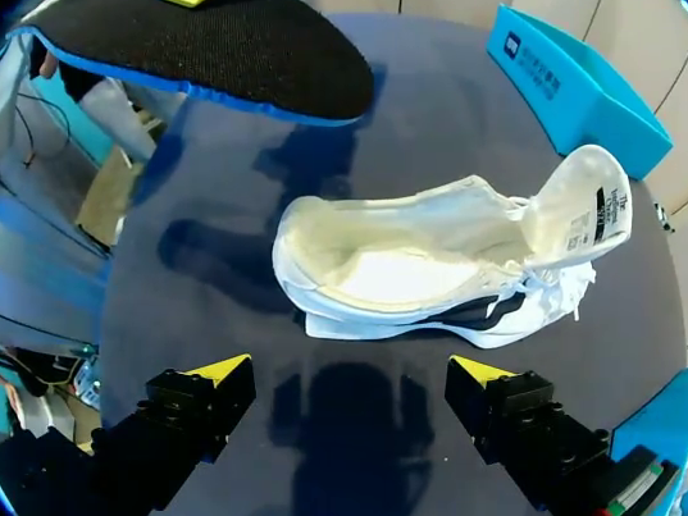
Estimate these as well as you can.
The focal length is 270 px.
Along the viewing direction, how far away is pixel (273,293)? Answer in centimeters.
About 24.0 cm

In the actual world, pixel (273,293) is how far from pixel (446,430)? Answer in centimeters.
About 19.9 cm

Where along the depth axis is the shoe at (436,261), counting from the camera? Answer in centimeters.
About 21.2 cm

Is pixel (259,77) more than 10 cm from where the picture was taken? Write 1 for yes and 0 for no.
0

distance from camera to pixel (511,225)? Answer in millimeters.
About 162 mm

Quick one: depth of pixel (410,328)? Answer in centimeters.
About 20.7 cm

